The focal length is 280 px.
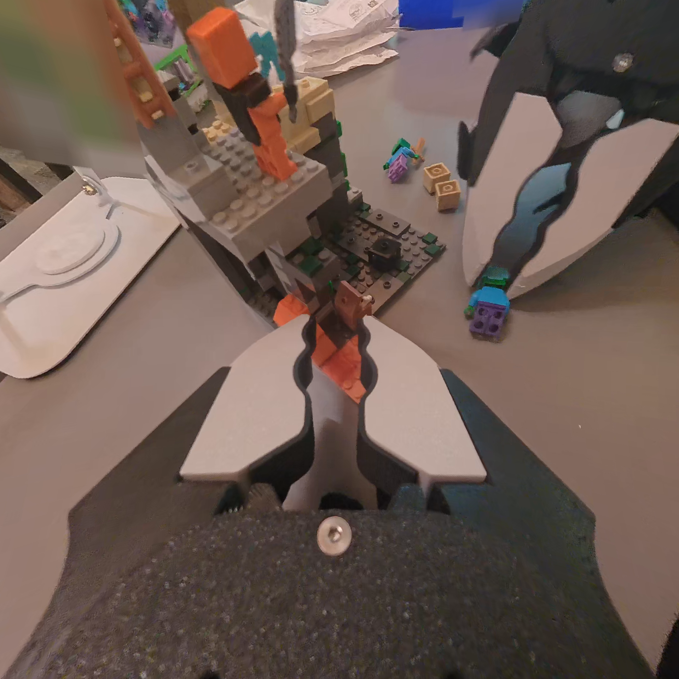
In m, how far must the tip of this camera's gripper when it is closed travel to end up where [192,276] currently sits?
0.16

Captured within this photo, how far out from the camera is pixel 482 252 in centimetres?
16.1

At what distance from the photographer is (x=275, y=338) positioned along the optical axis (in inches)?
4.24

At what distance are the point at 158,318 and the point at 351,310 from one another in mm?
155

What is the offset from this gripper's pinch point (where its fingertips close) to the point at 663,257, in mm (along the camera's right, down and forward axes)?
(203, -42, 34)

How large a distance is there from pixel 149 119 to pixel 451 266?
0.18 meters

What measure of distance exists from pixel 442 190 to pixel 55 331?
32.3 cm

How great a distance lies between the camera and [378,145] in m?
0.29

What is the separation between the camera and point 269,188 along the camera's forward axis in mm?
111

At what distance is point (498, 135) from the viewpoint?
0.459ft

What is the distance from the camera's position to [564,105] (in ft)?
0.47

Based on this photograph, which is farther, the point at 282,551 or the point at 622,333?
the point at 622,333

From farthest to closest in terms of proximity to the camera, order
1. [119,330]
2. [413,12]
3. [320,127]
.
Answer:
[413,12], [119,330], [320,127]

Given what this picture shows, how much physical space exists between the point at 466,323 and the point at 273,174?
13.5 cm

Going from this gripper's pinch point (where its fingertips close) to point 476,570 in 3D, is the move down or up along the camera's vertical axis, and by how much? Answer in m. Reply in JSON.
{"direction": "down", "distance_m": 0.046}

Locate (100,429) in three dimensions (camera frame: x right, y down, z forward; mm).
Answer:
(-151, 57, 180)

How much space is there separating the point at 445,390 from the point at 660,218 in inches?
9.20

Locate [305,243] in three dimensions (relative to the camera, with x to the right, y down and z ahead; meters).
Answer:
(-0.015, -0.042, 0.126)

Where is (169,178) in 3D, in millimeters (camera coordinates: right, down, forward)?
(-61, -58, 102)

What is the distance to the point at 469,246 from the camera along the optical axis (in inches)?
6.52

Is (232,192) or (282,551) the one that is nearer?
(282,551)

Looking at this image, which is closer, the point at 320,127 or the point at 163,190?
the point at 163,190

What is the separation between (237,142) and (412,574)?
0.17m

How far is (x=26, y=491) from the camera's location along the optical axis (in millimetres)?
167

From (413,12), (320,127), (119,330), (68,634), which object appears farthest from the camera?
(413,12)

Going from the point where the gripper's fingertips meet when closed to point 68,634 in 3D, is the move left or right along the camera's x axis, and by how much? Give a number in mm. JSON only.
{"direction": "left", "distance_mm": 38}

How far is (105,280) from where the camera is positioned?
244 mm
